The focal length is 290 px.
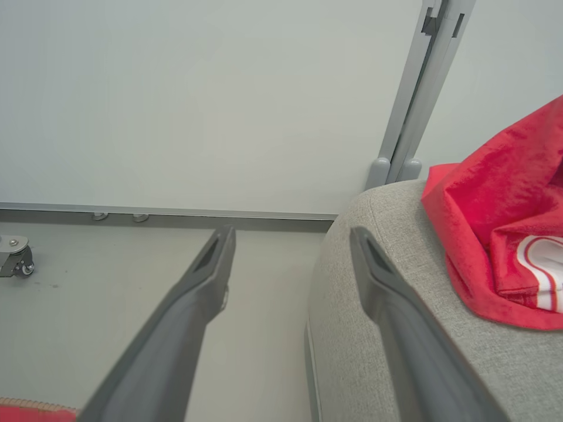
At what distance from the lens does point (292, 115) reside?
54.1cm

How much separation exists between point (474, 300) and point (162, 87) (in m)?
0.54

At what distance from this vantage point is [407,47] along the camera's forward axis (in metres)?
0.47

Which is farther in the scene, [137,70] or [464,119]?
[464,119]

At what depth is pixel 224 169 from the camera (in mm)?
607

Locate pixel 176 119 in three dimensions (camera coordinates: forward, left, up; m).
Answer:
(0.537, 0.196, 0.173)

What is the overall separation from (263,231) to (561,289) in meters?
0.61

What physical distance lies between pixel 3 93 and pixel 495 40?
0.86 m

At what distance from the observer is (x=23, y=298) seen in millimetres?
550

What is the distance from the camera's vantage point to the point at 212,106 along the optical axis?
0.53 m

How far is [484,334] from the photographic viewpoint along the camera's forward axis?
18.4cm

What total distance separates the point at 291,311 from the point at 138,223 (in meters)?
0.46

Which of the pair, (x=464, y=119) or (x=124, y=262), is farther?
(x=124, y=262)

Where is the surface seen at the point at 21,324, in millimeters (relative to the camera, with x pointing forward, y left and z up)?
(509, 479, -209)

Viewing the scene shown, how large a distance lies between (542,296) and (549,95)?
553 millimetres

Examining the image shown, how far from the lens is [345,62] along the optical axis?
0.49m

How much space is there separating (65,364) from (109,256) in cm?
23.9

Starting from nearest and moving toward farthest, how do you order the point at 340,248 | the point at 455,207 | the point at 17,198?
1. the point at 455,207
2. the point at 340,248
3. the point at 17,198

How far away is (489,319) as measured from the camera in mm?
189

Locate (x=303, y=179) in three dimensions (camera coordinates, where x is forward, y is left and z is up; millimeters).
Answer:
(627, -49, 69)

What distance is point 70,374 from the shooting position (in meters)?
0.45

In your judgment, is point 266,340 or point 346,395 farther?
point 266,340

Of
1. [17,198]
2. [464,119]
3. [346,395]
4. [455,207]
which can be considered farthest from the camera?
[17,198]
